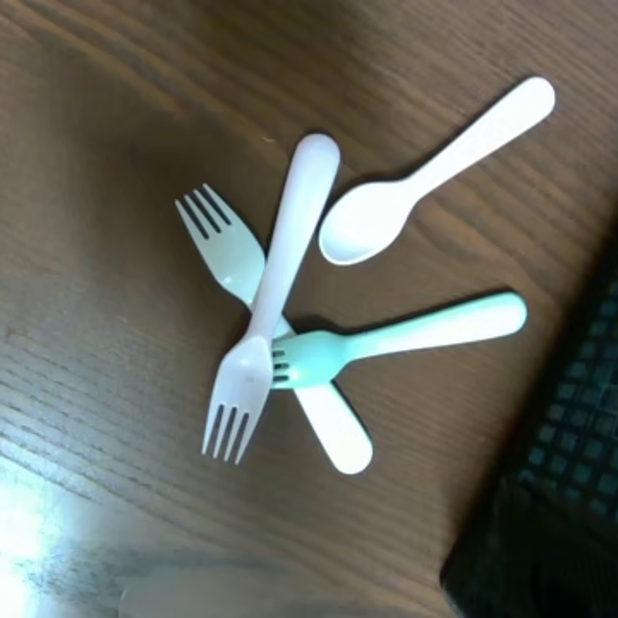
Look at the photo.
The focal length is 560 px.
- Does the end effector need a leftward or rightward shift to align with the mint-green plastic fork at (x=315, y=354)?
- right
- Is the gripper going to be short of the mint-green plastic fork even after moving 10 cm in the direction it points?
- yes
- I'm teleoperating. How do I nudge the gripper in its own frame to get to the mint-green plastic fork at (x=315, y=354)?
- right: 4.0 cm / down: 6.4 cm / forward: 15.8 cm
